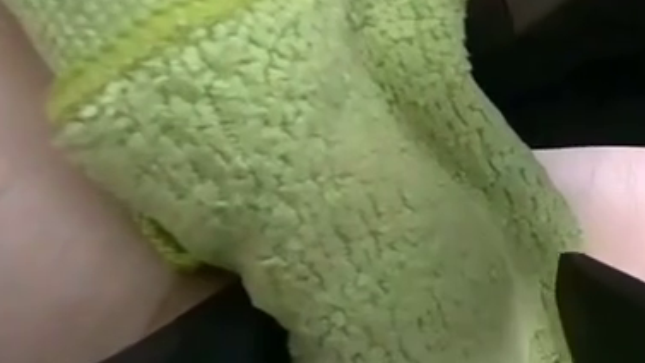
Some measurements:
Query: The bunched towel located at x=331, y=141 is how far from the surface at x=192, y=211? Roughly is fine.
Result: 2 centimetres
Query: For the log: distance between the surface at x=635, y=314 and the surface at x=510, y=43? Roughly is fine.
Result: 5 centimetres
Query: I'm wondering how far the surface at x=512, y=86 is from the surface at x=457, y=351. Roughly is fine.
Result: 5 centimetres
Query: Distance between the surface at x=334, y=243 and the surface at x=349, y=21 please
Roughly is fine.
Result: 4 centimetres
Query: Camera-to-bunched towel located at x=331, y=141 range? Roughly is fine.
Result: 8 centimetres
